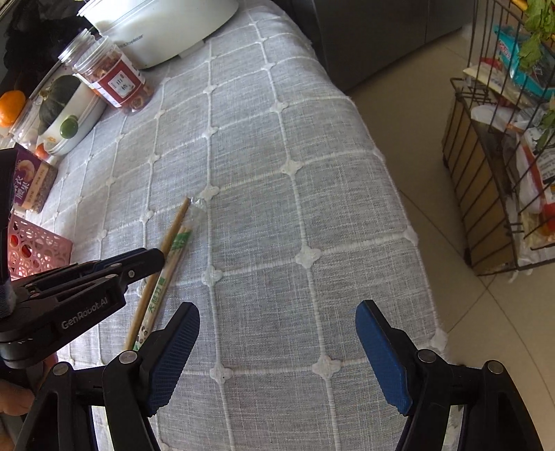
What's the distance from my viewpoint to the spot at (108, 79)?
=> 8.9 inches.
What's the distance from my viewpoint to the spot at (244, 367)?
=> 6.0 inches.
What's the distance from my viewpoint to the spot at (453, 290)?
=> 15.5 inches.
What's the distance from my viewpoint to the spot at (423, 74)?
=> 21.3 inches.
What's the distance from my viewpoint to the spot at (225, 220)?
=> 7.7 inches.
